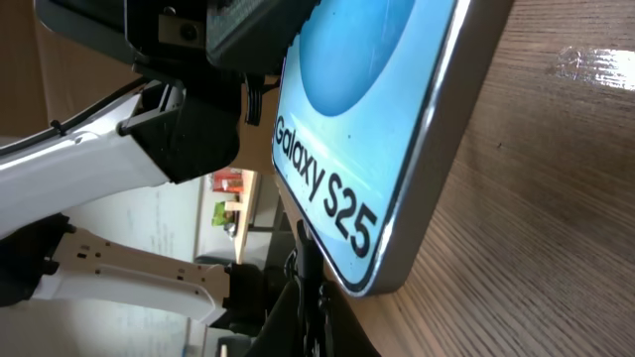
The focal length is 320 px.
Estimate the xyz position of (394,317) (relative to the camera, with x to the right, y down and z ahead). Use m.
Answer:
(0.082, 0.144, 0.330)

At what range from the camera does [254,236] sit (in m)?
2.44

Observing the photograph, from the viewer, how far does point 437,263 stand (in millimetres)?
279

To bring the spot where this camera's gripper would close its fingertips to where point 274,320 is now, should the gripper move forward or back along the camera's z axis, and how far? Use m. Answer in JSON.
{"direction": "back", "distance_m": 0.027}

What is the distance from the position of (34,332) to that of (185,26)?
3.53 m

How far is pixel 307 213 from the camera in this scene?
0.08 meters

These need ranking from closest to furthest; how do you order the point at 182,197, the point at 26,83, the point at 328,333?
the point at 328,333 < the point at 26,83 < the point at 182,197

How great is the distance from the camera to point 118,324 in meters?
2.71

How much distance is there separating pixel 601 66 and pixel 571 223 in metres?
0.09

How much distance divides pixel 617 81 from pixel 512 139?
2.47 inches

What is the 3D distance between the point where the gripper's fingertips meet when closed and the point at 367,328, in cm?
32.2

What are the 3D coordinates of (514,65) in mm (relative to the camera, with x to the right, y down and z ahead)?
(141, -79, 225)

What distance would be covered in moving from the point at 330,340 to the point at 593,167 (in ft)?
0.62

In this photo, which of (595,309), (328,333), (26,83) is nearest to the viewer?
(328,333)

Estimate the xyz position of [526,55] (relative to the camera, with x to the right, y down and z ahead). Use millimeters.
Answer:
(144, -83, 216)

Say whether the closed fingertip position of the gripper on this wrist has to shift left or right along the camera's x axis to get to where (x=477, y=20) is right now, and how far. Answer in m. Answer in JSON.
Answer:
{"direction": "right", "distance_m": 0.019}

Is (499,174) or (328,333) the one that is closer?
(328,333)

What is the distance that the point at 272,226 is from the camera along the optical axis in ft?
7.93

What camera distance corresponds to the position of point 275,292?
456mm

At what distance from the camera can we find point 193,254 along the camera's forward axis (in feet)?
8.21

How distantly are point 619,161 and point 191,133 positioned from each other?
0.24 meters

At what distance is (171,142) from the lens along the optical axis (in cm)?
21.2

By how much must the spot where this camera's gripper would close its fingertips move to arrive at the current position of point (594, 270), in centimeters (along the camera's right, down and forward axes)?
(14.7, 1.4, 7.2)

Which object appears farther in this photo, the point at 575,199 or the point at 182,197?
the point at 182,197

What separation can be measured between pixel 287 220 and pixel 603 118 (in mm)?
2312

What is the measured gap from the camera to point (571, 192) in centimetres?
18.2

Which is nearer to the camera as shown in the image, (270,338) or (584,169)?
(270,338)
